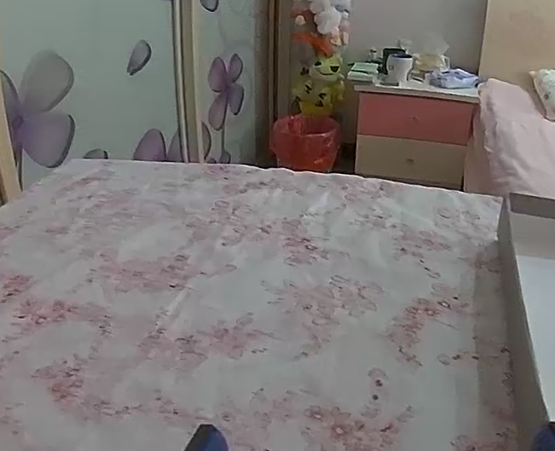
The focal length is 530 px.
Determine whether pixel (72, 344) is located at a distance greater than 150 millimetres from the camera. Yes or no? Yes
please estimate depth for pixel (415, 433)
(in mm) 203 millimetres
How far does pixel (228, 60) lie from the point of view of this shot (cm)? 182.4 centimetres
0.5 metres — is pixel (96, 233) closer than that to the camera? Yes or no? Yes
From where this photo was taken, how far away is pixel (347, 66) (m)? 2.233 metres
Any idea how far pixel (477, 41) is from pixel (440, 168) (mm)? 619 millimetres
